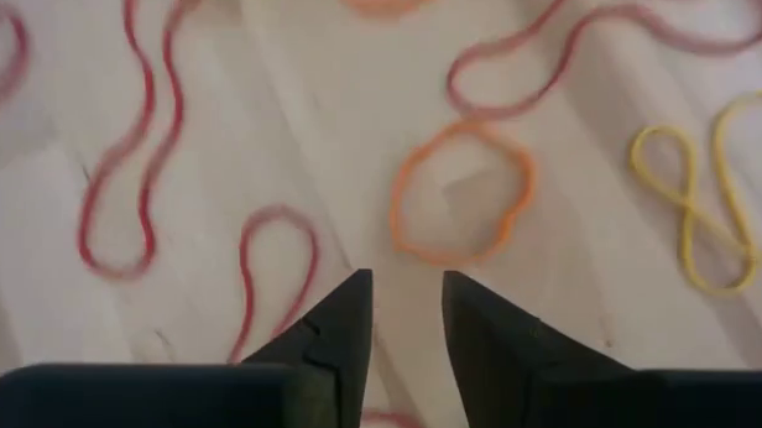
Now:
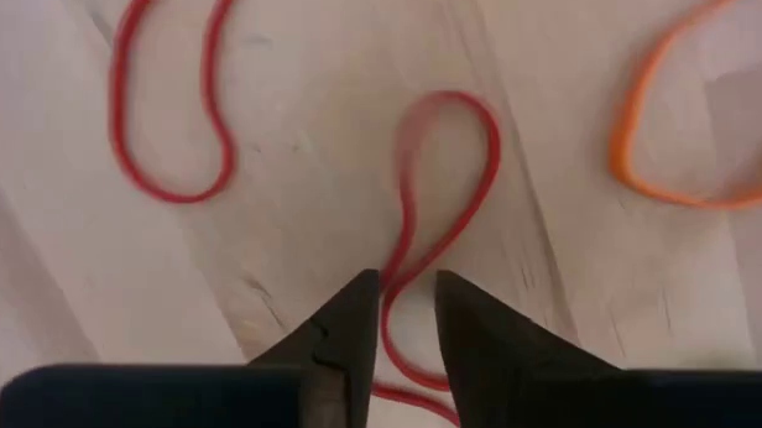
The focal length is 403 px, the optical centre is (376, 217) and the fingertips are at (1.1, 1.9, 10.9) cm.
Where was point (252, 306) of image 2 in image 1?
[155, 351]
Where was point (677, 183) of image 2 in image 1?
[436, 246]
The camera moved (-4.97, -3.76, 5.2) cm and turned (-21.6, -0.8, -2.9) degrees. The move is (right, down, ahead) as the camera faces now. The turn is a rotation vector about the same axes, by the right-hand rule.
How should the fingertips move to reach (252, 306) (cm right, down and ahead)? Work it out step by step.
In image 1: (155, 351)
Lens distortion: small
Corrected for the turn = (155, 351) rotated by (21.6, 0.8, 2.9) degrees = (170, 184)
Disparity in y = 184 − 306 = -122 px
Pixels from centre = 184 − 217 = -33 px
Depth = (focal length × move down − pixels from centre × move ahead) ÷ disparity = (403 × (-3.76) − (-33) × 5.2) ÷ (-122) = (-1515.28 − (-171.6)) ÷ (-122) = -1343.68 ÷ (-122) = 11.0 cm
Right of the camera = (x − centre x) × depth ÷ focal length = (252 − 376) × 11.0 ÷ 403 = -3.4 cm
Down from the camera = (y − centre y) × depth ÷ focal length = (306 − 217) × 11.0 ÷ 403 = 2.4 cm
From the fingertips = (right, down, depth) − fingertips = (-3.4, 2.4, 11.0) − (1.1, 1.9, 10.9) = (-4.5, 0.5, 0.1) cm
Between the fingers? maybe
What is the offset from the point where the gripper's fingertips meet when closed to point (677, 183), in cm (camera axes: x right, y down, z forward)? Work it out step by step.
In image 1: (436, 246)
Lens distortion: small
Corrected for the turn = (436, 246) rotated by (21.6, 0.8, 2.9) degrees = (447, 93)
Disparity in x = 447 − 677 = -230 px
Pixels from centre = 447 − 376 = 71 px
Depth = (focal length × move right − pixels from centre × move ahead) ÷ disparity = (403 × (-4.97) − 71 × 5.2) ÷ (-230) = (-2002.91 − 369.2) ÷ (-230) = -2372.11 ÷ (-230) = 10.3 cm
Right of the camera = (x − centre x) × depth ÷ focal length = (677 − 376) × 10.3 ÷ 403 = 7.7 cm
Down from the camera = (y − centre y) × depth ÷ focal length = (183 − 217) × 10.3 ÷ 403 = -0.9 cm
From the fingertips = (right, down, depth) − fingertips = (7.7, -0.9, 10.3) − (1.1, 1.9, 10.9) = (6.6, -2.8, -0.6) cm
Between the fingers? no
